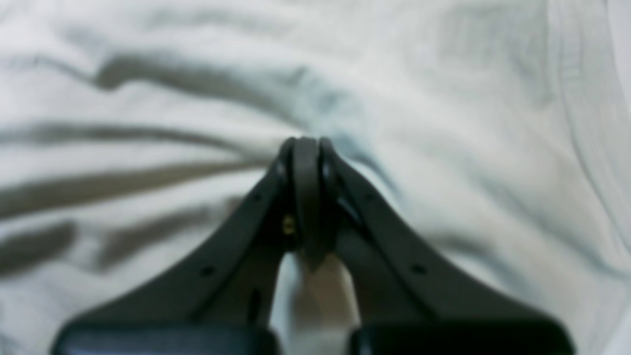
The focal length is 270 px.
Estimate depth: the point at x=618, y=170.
10.3 centimetres

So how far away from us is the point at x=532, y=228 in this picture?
10.7 centimetres

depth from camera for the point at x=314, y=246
9.8 centimetres

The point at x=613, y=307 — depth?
10.0 centimetres

